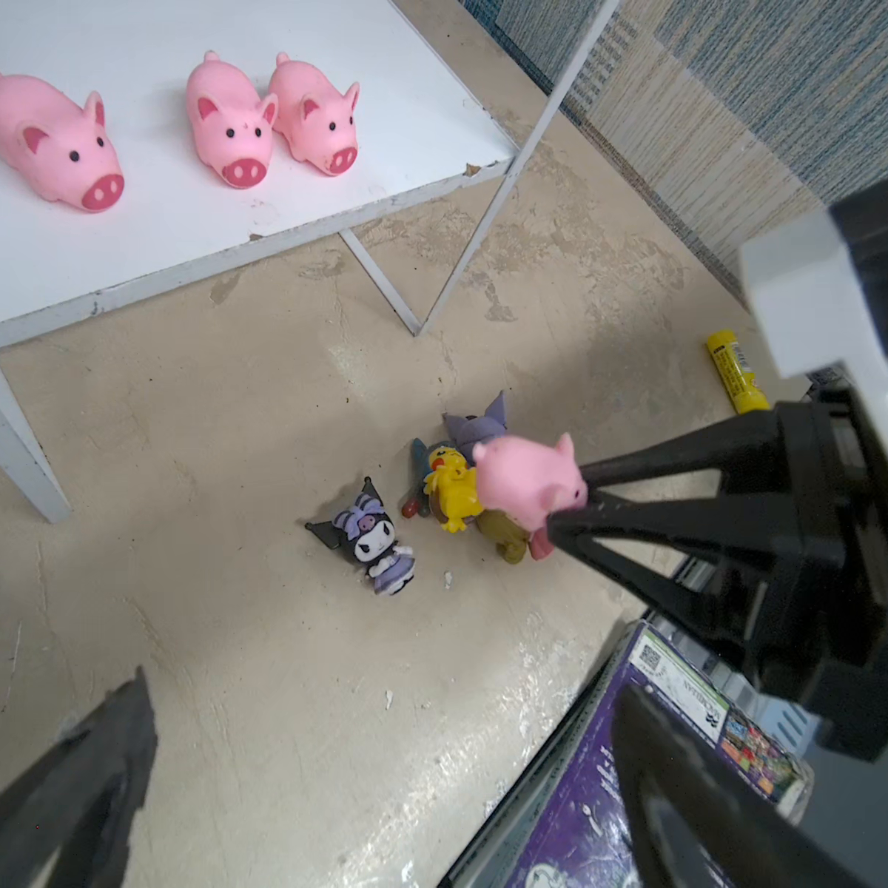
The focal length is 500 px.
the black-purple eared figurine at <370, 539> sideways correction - left: 0.2 in
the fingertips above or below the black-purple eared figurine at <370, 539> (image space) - below
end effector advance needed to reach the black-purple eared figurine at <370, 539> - 7.2 in
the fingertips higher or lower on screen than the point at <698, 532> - lower
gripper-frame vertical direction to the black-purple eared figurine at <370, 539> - down
